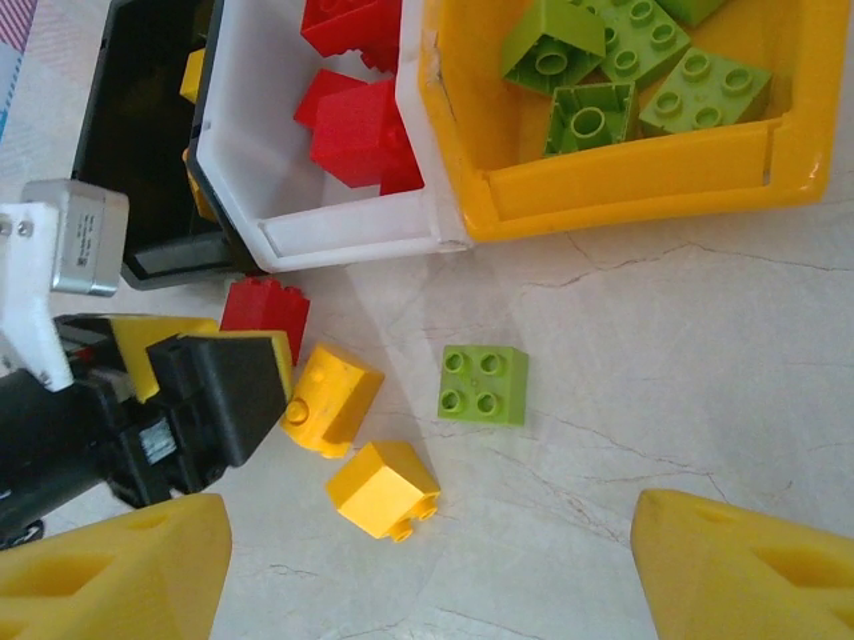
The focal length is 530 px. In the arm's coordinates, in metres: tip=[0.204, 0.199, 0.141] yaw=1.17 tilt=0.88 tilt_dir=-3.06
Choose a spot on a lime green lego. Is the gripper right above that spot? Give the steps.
Lime green lego: pixel (555, 46)
Going straight down, the gripper lands at: (594, 496)
Error right in the picture ≈ 0.011 m, after correcting for the viewing angle (in raw pixels, the point is left of the landing spot)
Error up in the picture ≈ 0.177 m
Picture right, in the arm's axes = (cos(yaw), sin(yaw)) = (cos(1.17), sin(1.17)) = (0.390, 0.921)
Picture up, in the arm's axes = (-sin(yaw), cos(yaw)) = (-0.921, 0.390)
Move = error right × picture right + error up × picture up = 0.011 × (0.390, 0.921) + 0.177 × (-0.921, 0.390) = (-0.159, 0.079) m
New position = tip + move = (0.204, 0.199) + (-0.159, 0.079) = (0.045, 0.278) m
Distance to move = √((-0.159)² + 0.079²) = 0.178 m
Lined up (within 0.02 m)? 0.178 ≥ 0.02, so no
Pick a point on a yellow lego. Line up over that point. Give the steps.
Yellow lego: pixel (383, 490)
Going straight down, the gripper lands at: (594, 496)
Error right in the picture ≈ -0.080 m
Error up in the picture ≈ 0.003 m
Picture right, in the arm's axes = (cos(yaw), sin(yaw)) = (cos(1.17), sin(1.17)) = (0.390, 0.921)
Picture up, in the arm's axes = (-sin(yaw), cos(yaw)) = (-0.921, 0.390)
Move = error right × picture right + error up × picture up = -0.080 × (0.390, 0.921) + 0.003 × (-0.921, 0.390) = (-0.034, -0.073) m
New position = tip + move = (0.204, 0.199) + (-0.034, -0.073) = (0.170, 0.126) m
Distance to move = √((-0.034)² + (-0.073)²) = 0.081 m
Already lined up (within 0.02 m)? 0.081 ≥ 0.02, so no
